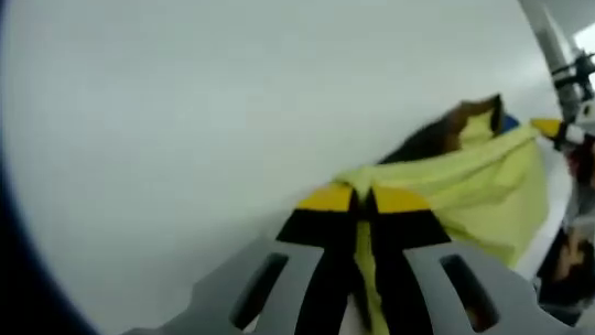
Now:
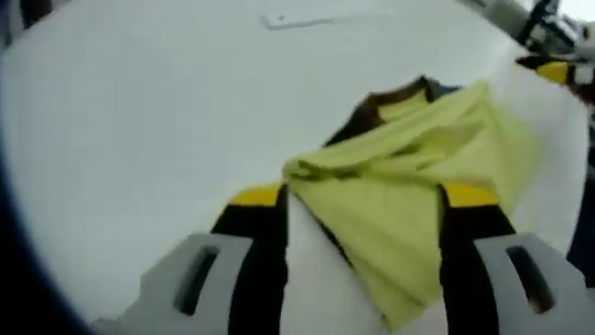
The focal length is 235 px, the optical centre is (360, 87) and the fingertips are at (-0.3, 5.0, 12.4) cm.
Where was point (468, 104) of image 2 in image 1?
[516, 153]
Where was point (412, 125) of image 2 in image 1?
[472, 159]
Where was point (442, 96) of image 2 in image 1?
[505, 132]
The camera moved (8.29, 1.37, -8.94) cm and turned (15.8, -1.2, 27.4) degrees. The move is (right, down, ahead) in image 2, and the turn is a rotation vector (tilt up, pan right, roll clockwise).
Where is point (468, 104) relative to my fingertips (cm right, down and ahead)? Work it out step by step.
Same point in image 1: (516, 153)
Lens distortion: too large to triangulate
Estimated depth ≈ 31.5 cm
Right of the camera ≈ 15.7 cm
Down from the camera ≈ 2.4 cm
Offset = (right, down, depth) - fingertips = (15.7, 2.4, 31.5) - (-0.3, 5.0, 12.4) = (16.0, -2.6, 19.1) cm
Would the fingertips close on that exact spot? no
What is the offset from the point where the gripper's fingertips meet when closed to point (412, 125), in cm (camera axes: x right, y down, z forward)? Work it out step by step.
Same point in image 1: (472, 159)
Lens distortion: too large to triangulate
Estimated depth ≈ 25.9 cm
Right of the camera ≈ 5.9 cm
Down from the camera ≈ 4.3 cm
Offset = (right, down, depth) - fingertips = (5.9, 4.3, 25.9) - (-0.3, 5.0, 12.4) = (6.2, -0.7, 13.5) cm
Would the fingertips close on that exact spot? no
